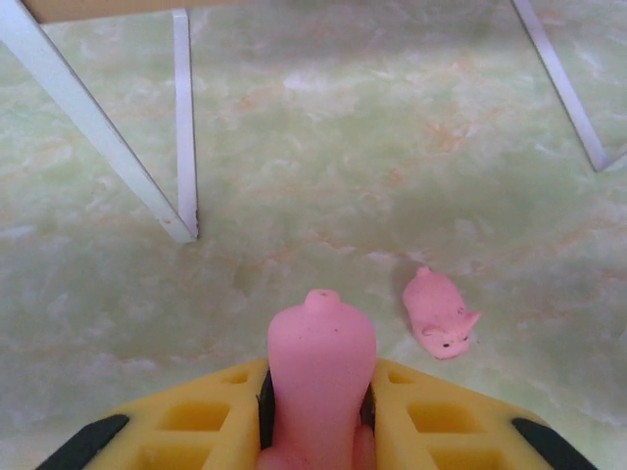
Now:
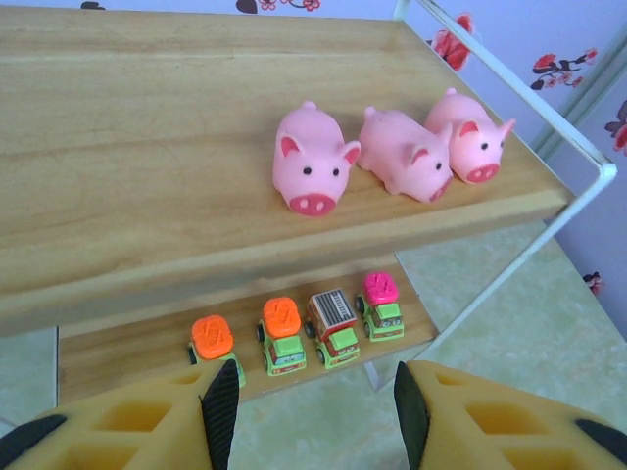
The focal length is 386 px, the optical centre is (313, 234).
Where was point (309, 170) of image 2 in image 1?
moved
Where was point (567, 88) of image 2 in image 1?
out of view
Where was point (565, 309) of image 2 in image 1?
out of view
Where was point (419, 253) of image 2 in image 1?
out of view
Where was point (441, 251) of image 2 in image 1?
out of view
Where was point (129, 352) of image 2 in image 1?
out of view
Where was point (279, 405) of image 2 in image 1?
[429, 169]
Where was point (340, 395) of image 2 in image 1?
[533, 168]
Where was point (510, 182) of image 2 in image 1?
out of view
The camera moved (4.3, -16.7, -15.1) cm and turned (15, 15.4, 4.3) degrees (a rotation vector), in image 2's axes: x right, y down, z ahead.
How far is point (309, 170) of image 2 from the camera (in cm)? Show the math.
Match in image 1: it moved, so can't triangulate
Estimated depth ~ 14.4 cm
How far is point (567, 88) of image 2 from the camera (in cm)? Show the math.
Match in image 1: out of view, so can't triangulate
Estimated depth ~ 63.9 cm
